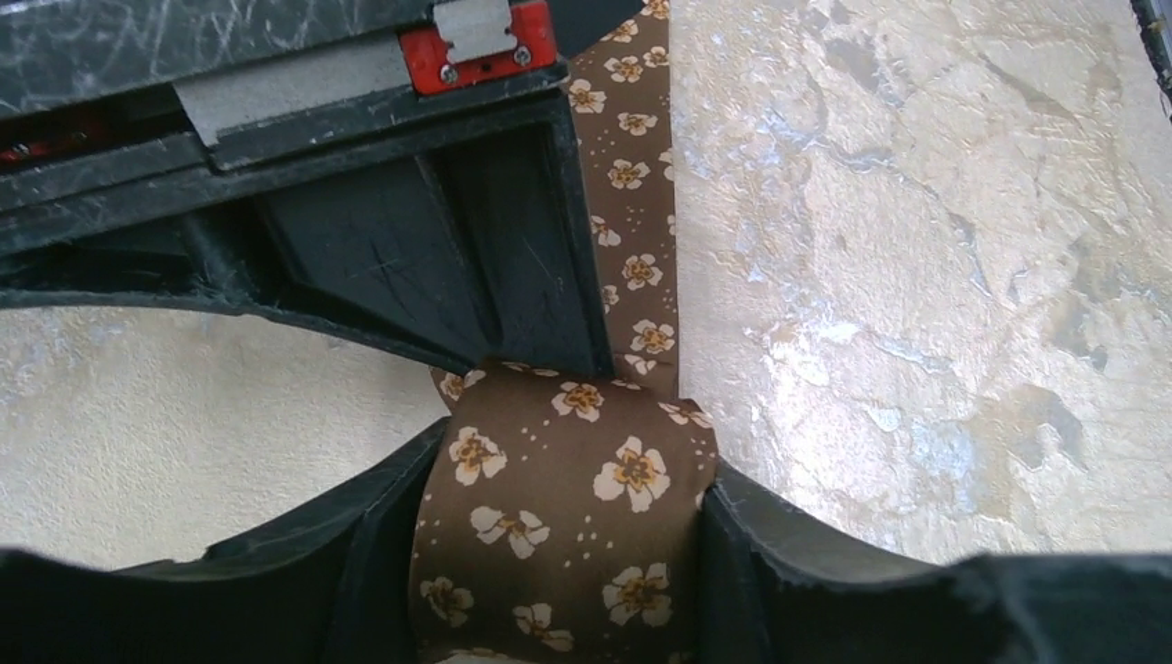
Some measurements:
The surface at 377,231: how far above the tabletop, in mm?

63

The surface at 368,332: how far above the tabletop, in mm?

47

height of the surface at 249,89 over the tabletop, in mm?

92

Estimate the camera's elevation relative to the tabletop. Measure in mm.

156

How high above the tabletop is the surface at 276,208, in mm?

68

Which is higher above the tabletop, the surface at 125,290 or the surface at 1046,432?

surface at 125,290

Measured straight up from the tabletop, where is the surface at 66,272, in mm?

69

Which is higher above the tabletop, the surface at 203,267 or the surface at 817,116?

surface at 203,267

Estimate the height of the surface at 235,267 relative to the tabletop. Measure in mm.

66

